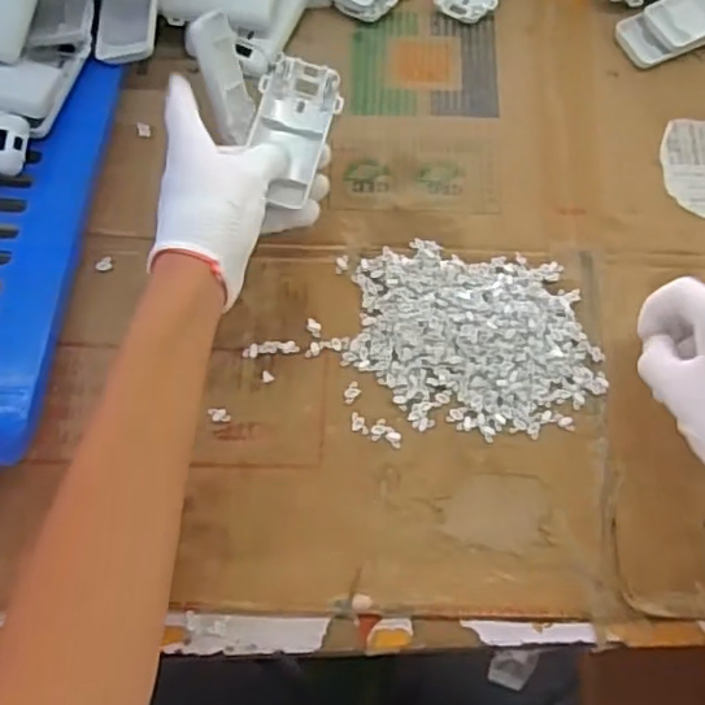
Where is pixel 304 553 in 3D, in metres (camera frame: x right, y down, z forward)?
(-0.028, 0.119, 0.477)

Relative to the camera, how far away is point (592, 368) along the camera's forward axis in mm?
498

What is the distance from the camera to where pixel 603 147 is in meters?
0.55

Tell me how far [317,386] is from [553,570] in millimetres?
183

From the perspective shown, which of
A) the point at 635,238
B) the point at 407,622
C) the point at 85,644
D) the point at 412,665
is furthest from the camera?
the point at 412,665

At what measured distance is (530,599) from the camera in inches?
18.28

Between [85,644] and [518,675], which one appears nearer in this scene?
[85,644]

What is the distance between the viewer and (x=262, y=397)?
504 millimetres

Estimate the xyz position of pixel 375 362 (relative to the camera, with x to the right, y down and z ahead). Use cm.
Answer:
(1.6, 0.6, 50.2)

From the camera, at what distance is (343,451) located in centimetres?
49.2

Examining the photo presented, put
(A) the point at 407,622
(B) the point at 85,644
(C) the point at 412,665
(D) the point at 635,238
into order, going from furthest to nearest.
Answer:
(C) the point at 412,665, (D) the point at 635,238, (A) the point at 407,622, (B) the point at 85,644

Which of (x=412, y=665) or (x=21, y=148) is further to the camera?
(x=412, y=665)

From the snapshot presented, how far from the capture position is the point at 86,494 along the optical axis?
377 mm

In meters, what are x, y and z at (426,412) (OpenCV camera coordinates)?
(0.048, 0.037, 0.493)

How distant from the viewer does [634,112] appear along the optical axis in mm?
553

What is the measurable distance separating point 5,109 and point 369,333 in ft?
0.92

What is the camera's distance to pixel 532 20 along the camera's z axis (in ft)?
1.89

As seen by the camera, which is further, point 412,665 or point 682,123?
point 412,665

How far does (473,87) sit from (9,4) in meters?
0.33

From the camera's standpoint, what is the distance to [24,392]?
478 millimetres

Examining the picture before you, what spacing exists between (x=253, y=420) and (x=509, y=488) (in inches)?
6.57

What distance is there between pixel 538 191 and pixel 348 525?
0.862 feet

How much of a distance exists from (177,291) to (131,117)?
235 mm
